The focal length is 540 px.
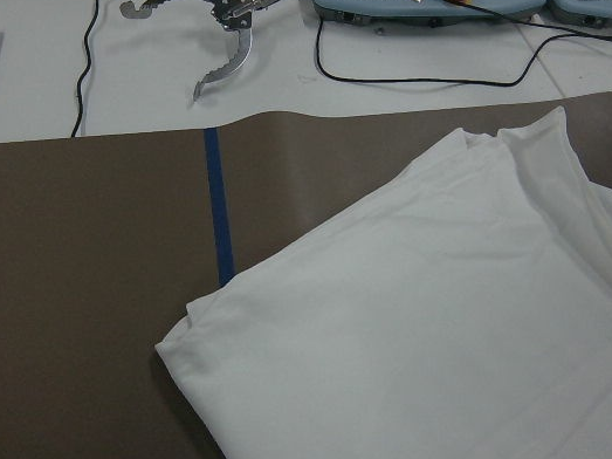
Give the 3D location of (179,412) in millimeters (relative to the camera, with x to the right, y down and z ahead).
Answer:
(-68, 98, 290)

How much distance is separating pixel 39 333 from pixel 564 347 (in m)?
0.309

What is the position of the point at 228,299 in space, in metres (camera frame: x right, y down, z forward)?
(-0.045, 0.041, 0.316)

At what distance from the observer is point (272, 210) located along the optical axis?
373mm

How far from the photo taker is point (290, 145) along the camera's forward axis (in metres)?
0.408

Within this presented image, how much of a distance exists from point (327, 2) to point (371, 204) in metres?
0.379

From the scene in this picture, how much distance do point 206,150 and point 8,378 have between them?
0.649ft

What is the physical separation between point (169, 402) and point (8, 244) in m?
0.150

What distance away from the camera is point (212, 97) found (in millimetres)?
588

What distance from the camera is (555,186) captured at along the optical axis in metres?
0.399

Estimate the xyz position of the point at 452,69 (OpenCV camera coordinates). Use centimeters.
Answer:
(17.2, -18.9, 64.8)

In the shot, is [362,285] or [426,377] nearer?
[426,377]

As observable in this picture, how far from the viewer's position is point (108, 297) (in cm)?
32.5

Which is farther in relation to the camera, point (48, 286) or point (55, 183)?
point (55, 183)

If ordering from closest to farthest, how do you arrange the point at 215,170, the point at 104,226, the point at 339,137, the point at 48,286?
the point at 48,286
the point at 104,226
the point at 215,170
the point at 339,137

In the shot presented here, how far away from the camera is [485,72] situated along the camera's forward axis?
0.651m

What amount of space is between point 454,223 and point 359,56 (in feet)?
1.110

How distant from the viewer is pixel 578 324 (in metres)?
0.339

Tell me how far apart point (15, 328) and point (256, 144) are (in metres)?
0.203

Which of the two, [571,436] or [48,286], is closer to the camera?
[571,436]

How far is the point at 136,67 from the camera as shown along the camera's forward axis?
0.607m

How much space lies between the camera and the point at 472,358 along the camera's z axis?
0.320m

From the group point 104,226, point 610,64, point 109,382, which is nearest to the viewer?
point 109,382
